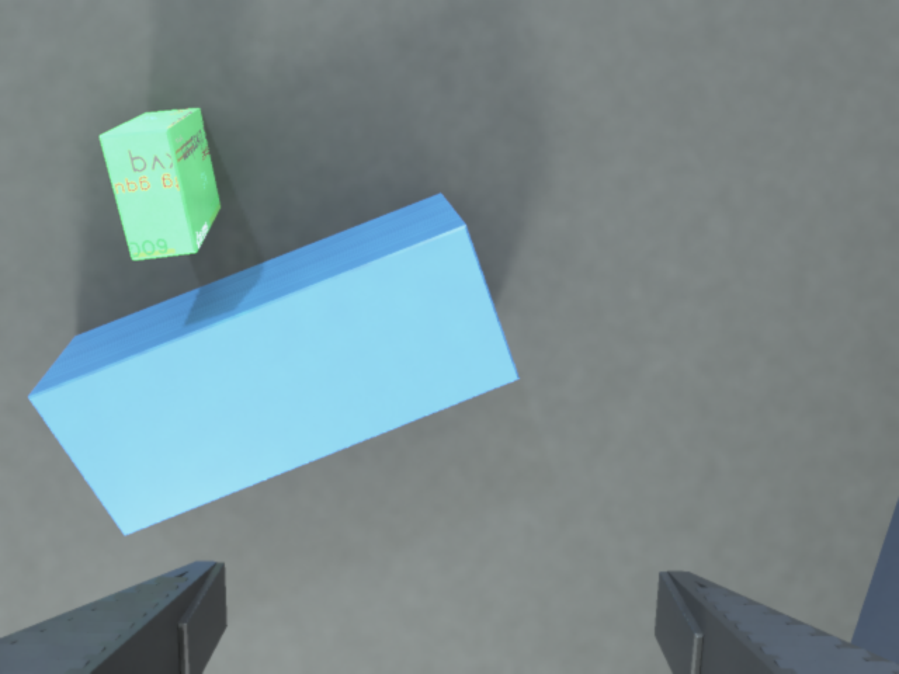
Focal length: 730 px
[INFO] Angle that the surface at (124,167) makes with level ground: 0 degrees
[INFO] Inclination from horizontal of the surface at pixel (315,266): 90 degrees
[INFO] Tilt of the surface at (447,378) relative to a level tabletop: 0 degrees
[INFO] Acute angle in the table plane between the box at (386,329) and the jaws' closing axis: 21 degrees
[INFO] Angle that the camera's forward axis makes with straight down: 25 degrees
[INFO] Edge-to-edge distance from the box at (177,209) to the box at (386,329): 2.7 cm
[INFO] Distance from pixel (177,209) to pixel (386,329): 8.2 cm
